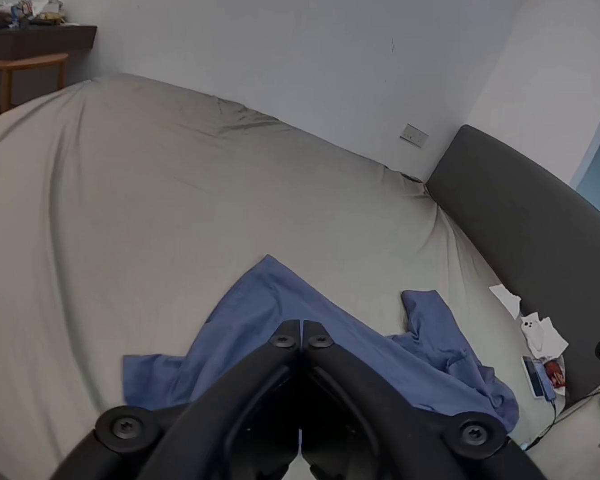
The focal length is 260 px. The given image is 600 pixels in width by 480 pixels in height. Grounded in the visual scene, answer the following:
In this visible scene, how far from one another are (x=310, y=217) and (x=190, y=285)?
0.364 m

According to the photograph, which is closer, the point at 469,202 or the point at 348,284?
the point at 348,284

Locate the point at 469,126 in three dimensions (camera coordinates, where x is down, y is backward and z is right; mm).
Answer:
(-652, -1203, 1021)

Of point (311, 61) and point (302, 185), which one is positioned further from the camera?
point (311, 61)

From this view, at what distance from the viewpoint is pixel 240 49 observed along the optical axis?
100.2cm

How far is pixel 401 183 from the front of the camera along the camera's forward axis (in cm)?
129.7

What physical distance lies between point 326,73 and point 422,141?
0.717m

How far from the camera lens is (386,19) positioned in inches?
36.13

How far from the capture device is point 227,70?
1.065 metres

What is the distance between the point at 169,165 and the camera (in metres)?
0.559

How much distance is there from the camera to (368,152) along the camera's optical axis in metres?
1.401

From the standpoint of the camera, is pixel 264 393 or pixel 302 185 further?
pixel 302 185

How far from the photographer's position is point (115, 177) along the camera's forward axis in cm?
43.9

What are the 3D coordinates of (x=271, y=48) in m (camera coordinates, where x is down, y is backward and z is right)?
(-0.934, -1.011, -0.147)

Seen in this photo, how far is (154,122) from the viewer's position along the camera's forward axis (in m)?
0.689

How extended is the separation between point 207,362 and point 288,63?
129.3 centimetres

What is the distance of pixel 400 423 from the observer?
0.051 meters

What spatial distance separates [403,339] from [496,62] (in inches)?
68.52

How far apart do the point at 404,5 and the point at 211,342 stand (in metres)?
1.579

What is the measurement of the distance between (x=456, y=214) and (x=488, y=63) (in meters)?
1.005

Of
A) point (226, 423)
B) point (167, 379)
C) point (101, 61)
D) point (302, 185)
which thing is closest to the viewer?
point (226, 423)

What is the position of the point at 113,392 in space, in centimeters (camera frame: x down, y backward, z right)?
(17.5, -20.2, -20.2)

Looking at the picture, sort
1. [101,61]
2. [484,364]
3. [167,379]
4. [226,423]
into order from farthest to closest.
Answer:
1. [101,61]
2. [484,364]
3. [167,379]
4. [226,423]
